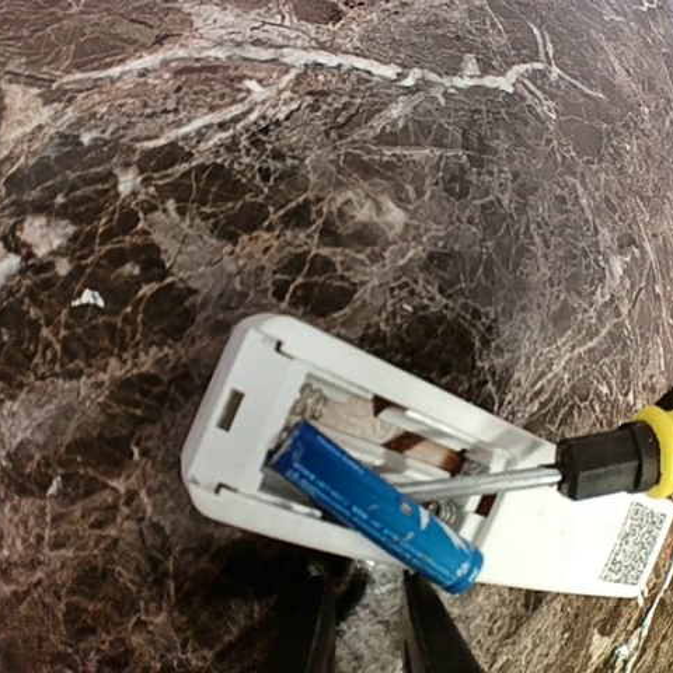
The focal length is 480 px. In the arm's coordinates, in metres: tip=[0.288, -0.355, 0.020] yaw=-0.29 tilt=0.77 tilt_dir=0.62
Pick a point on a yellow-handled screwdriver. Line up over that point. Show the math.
Yellow-handled screwdriver: pixel (663, 449)
Going straight down, the gripper lands at: (368, 592)
Error right in the picture ~ 0.036 m
Error up in the picture ~ 0.029 m
Picture right, in the arm's axes = (cos(yaw), sin(yaw)) = (cos(-0.29), sin(-0.29)) = (0.958, -0.286)
Picture up, in the arm's axes = (-sin(yaw), cos(yaw)) = (0.286, 0.958)
Move = error right * picture right + error up * picture up = 0.036 * (0.958, -0.286) + 0.029 * (0.286, 0.958) = (0.043, 0.017) m
Goal = tip + move = (0.288, -0.355) + (0.043, 0.017) = (0.331, -0.338) m
Distance to move = sqrt(0.043**2 + 0.017**2) = 0.046 m
Lined up before moving (within 0.02 m)? 0.046 >= 0.02, so no
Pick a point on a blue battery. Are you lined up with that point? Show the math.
Blue battery: pixel (310, 461)
Going straight down, the gripper lands at: (368, 592)
Error right in the picture ~ -0.020 m
Error up in the picture ~ 0.031 m
Picture right, in the arm's axes = (cos(yaw), sin(yaw)) = (cos(-0.29), sin(-0.29)) = (0.958, -0.286)
Picture up, in the arm's axes = (-sin(yaw), cos(yaw)) = (0.286, 0.958)
Move = error right * picture right + error up * picture up = -0.020 * (0.958, -0.286) + 0.031 * (0.286, 0.958) = (-0.010, 0.035) m
Goal = tip + move = (0.288, -0.355) + (-0.010, 0.035) = (0.278, -0.320) m
Distance to move = sqrt((-0.010)**2 + 0.035**2) = 0.036 m
Lined up (within 0.02 m)? 0.036 >= 0.02, so no
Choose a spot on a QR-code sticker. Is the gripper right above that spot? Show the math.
QR-code sticker: pixel (626, 567)
Going straight down, the gripper lands at: (368, 592)
Error right in the picture ~ 0.083 m
Error up in the picture ~ -0.012 m, after correcting for the viewing angle (in raw pixels, the point is above the landing spot)
Picture right, in the arm's axes = (cos(yaw), sin(yaw)) = (cos(-0.29), sin(-0.29)) = (0.958, -0.286)
Picture up, in the arm's axes = (-sin(yaw), cos(yaw)) = (0.286, 0.958)
Move = error right * picture right + error up * picture up = 0.083 * (0.958, -0.286) + (-0.012) * (0.286, 0.958) = (0.076, -0.035) m
Goal = tip + move = (0.288, -0.355) + (0.076, -0.035) = (0.364, -0.390) m
Distance to move = sqrt(0.076**2 + (-0.035)**2) = 0.084 m
Lined up (within 0.02 m)? 0.084 >= 0.02, so no
